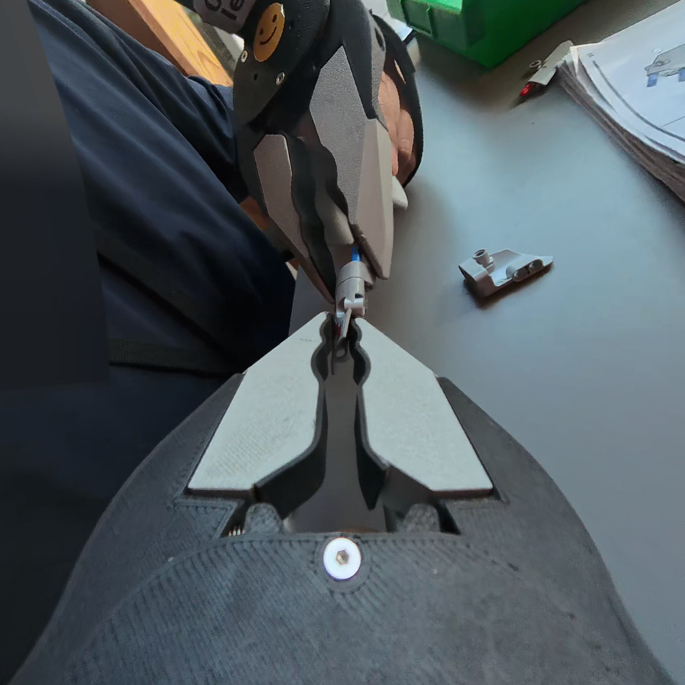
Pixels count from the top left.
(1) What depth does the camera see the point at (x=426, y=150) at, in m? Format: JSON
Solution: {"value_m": 0.259}
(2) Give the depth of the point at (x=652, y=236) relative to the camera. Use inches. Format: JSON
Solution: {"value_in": 5.5}
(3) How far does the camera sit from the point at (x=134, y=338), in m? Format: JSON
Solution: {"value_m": 0.214}
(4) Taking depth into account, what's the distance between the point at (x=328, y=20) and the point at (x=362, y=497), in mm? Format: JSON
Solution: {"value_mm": 222}
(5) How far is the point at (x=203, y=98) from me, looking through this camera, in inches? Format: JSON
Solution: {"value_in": 12.8}
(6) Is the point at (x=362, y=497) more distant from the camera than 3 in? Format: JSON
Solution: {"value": true}
